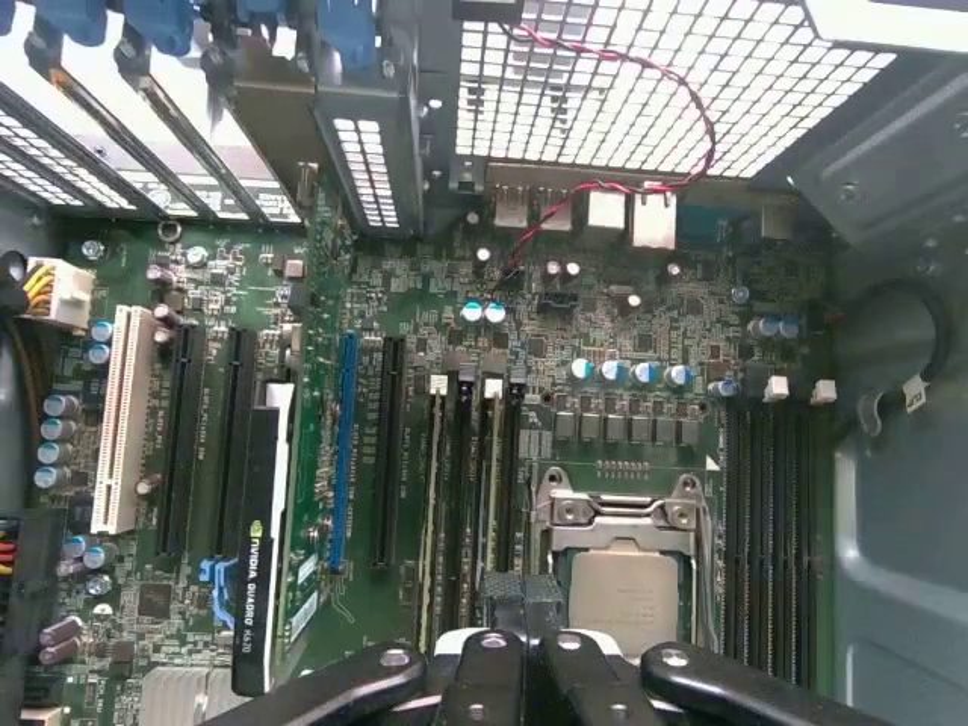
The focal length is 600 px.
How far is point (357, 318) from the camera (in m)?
0.25
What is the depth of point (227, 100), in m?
0.15
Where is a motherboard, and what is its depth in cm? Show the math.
Location: (368, 427)
Opposite edges: (44, 459), (825, 459)
Apparent span = 825 - 44 = 781 px
True span ~ 31.3 cm
Depth = focal length * true span / apparent span = 600 * 31.3 / 781 = 24.0 cm
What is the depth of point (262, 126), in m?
0.16
